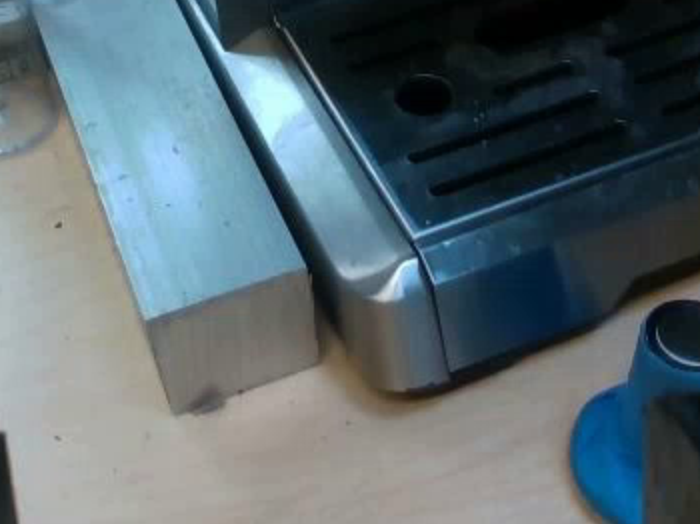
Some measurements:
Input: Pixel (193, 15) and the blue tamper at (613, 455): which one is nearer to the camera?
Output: The blue tamper at (613, 455) is the nearer one.
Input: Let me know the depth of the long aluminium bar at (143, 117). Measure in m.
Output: Close to 0.401 meters.
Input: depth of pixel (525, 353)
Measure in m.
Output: About 0.394 meters.
